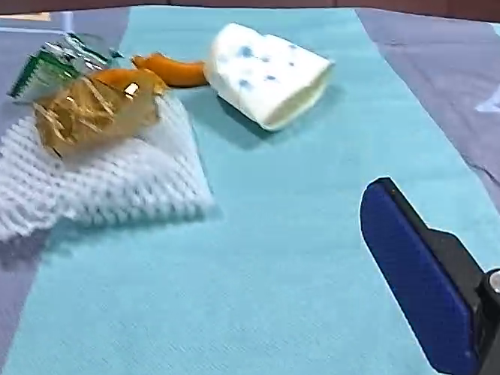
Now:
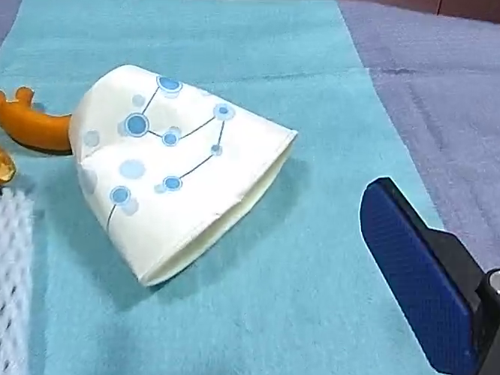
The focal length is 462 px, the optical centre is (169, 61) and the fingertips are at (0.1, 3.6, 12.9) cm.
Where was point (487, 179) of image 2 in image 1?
[458, 94]
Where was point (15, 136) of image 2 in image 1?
[160, 74]
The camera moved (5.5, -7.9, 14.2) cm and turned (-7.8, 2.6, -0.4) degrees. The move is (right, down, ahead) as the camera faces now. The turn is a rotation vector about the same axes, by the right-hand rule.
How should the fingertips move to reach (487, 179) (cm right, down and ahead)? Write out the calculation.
Same point in image 1: (458, 94)
Lens distortion: too large to triangulate
Estimated depth: about 19.7 cm
Right of the camera: about 16.9 cm
Down from the camera: about 6.2 cm
Offset = (right, down, depth) - fingertips = (16.9, 6.2, 19.7) - (0.1, 3.6, 12.9) = (16.8, 2.6, 6.8) cm
Between the fingers? no
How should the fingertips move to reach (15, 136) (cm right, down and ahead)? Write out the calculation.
Same point in image 1: (160, 74)
Lens distortion: small
With the camera's turn undone = (160, 74) rotated by (7.8, -2.6, 0.4) degrees = (139, 11)
Shift in y = 11 - 136 = -125 px
Pixels from centre = 11 - 61 = -50 px
Depth = (focal length * move down - pixels from centre * move ahead) / shift = (462 * (-7.9) - (-50) * 14.2) / (-125) = (-3649.8 - (-710)) / (-125) = -2939.8 / (-125) = 23.5 cm
Right of the camera: about -8.2 cm
Down from the camera: about 4.0 cm
Offset = (right, down, depth) - fingertips = (-8.2, 4.0, 23.5) - (0.1, 3.6, 12.9) = (-8.3, 0.4, 10.6) cm
Between the fingers? no
